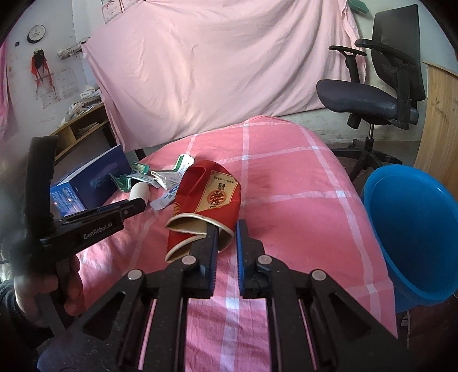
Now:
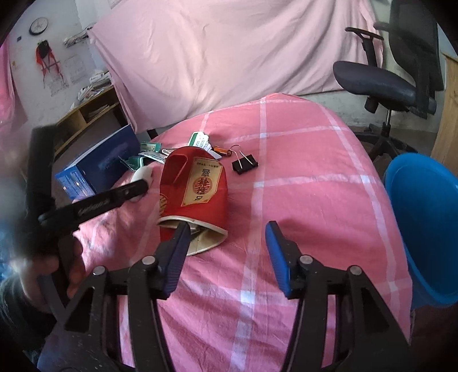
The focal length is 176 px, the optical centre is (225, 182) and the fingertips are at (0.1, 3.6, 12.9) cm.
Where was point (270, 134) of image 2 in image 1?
[251, 156]
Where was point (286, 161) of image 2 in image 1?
[266, 181]
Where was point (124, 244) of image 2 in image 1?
[117, 259]
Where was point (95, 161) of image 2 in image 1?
[87, 179]
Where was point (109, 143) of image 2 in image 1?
[101, 161]
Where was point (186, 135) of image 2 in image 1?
[173, 158]
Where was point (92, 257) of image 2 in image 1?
[84, 272]
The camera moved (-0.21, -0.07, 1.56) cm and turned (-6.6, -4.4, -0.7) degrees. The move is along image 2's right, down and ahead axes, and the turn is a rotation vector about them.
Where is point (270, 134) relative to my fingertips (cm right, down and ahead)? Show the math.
In image 1: (251, 156)
Lens distortion: small
Without the rotation = (251, 156) rotated by (6.6, 4.4, 0.7) degrees = (266, 135)
Disparity in x = 266 − 270 = -4 px, too small to triangulate
Depth ≈ 22.0 cm
Right of the camera ≈ 5.8 cm
Down from the camera ≈ -6.3 cm
From the fingertips = (right, down, depth) − fingertips = (5.8, -6.3, 22.0) − (0.1, 3.6, 12.9) = (5.7, -9.9, 9.1) cm
Is that point where the fingertips would close? no
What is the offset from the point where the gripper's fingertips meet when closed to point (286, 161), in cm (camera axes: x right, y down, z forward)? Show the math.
In image 1: (266, 181)
Lens distortion: small
Without the rotation = (266, 181) rotated by (6.6, 4.4, 0.7) degrees = (281, 161)
Disparity in x = 281 − 286 = -5 px, too small to triangulate
Depth ≈ 17.0 cm
Right of the camera ≈ 6.1 cm
Down from the camera ≈ -2.1 cm
From the fingertips = (right, down, depth) − fingertips = (6.1, -2.1, 17.0) − (0.1, 3.6, 12.9) = (6.0, -5.7, 4.1) cm
Is that point where the fingertips would close? no
